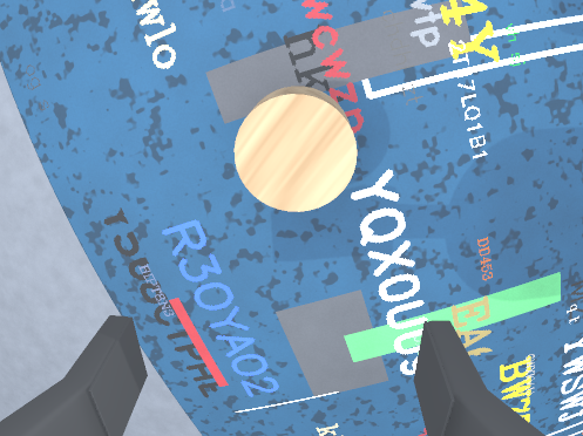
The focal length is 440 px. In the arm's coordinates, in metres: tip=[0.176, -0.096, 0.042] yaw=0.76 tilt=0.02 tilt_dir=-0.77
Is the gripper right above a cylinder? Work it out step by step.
Cylinder: at (296, 149)
Spot straight below the gripper: (287, 245)
Gap right in the image ≈ 0.005 m
Gap up in the image ≈ 0.045 m
Image right, in the arm's axes = (cos(yaw), sin(yaw)) = (cos(0.76), sin(0.76)) = (0.725, 0.689)
Image up, in the arm's axes = (-sin(yaw), cos(yaw)) = (-0.689, 0.725)
Move = gap right · image right + gap up · image up = 0.005 · (0.725, 0.689) + 0.045 · (-0.689, 0.725) = (-0.027, 0.036) m
New position = tip + move = (0.176, -0.096) + (-0.027, 0.036) = (0.149, -0.060) m
Length of the move = √((-0.027)² + 0.036²) = 0.045 m
Lined up (within 0.02 m)? 0.045 ≥ 0.02, so no
